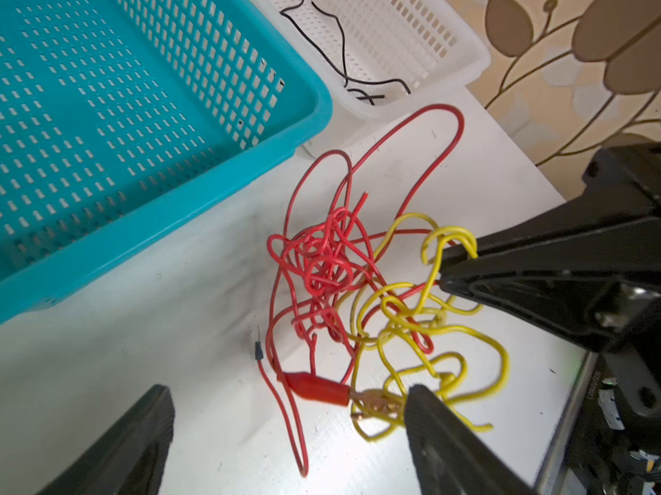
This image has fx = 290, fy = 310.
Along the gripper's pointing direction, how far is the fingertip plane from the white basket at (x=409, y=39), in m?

0.383m

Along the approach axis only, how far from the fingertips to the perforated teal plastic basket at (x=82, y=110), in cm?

21.5cm

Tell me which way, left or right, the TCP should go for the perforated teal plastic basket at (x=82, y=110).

Left

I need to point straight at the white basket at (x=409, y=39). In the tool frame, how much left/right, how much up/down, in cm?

Right by 16.2cm; up by 13.9cm

